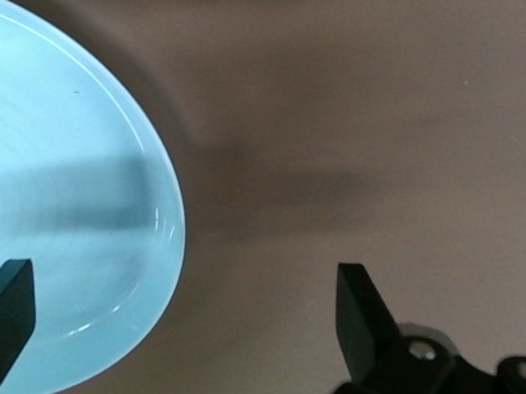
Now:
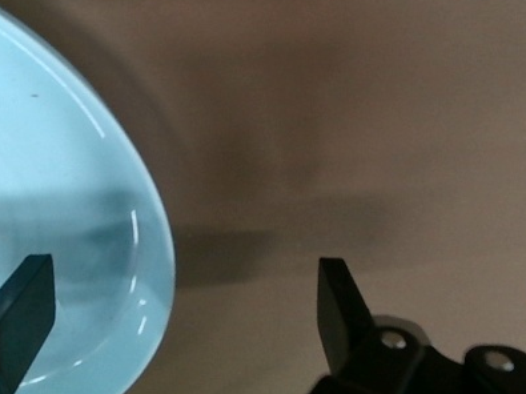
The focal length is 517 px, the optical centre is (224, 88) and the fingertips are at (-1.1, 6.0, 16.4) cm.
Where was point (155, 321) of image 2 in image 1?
[171, 272]
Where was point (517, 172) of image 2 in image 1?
[459, 148]
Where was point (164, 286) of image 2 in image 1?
[177, 243]
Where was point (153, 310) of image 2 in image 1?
[170, 262]
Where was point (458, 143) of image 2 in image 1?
[410, 124]
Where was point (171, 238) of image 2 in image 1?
[182, 206]
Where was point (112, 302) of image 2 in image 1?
[140, 251]
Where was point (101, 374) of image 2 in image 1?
[130, 321]
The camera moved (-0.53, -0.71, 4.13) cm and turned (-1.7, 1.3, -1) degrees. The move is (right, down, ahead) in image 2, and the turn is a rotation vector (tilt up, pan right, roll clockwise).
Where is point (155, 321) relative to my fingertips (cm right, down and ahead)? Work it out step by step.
In image 1: (171, 272)
Lens distortion: small
Corrected for the turn = (171, 272) rotated by (1.7, -1.3, 1) degrees = (157, 254)
Parallax in y = 254 - 321 = -67 px
Pixels from centre = 254 - 88 = 166 px
Depth = (focal length × move down - pixels from centre × move ahead) / parallax = (517 × (-0.71) - 166 × 4.13) / (-67) = (-367.07 - 685.58) / (-67) = -1052.65 / (-67) = 15.7 cm
Right of the camera = (x - centre x) × depth / focal length = (155 - 224) × 15.7 / 517 = -2.1 cm
Down from the camera = (y - centre y) × depth / focal length = (321 - 88) × 15.7 / 517 = 7.1 cm
From the fingertips = (right, down, depth) - fingertips = (-2.1, 7.1, 15.7) - (-1.1, 6.0, 16.4) = (-1.0, 1.1, -0.7) cm
Between the fingers? maybe
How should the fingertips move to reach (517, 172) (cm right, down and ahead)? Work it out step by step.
In image 1: (459, 148)
Lens distortion: small
Corrected for the turn = (459, 148) rotated by (1.7, -1.3, 1) degrees = (443, 136)
Parallax in x = 443 - 517 = -74 px
Pixels from centre = 443 - 224 = 219 px
Depth = (focal length × move right - pixels from centre × move ahead) / parallax = (517 × (-0.53) - 219 × 4.13) / (-74) = (-274.01 - 904.47) / (-74) = -1178.48 / (-74) = 15.9 cm
Right of the camera = (x - centre x) × depth / focal length = (517 - 224) × 15.9 / 517 = 9.0 cm
Down from the camera = (y - centre y) × depth / focal length = (172 - 88) × 15.9 / 517 = 2.6 cm
From the fingertips = (right, down, depth) - fingertips = (9.0, 2.6, 15.9) - (-1.1, 6.0, 16.4) = (10.1, -3.4, -0.5) cm
Between the fingers? no
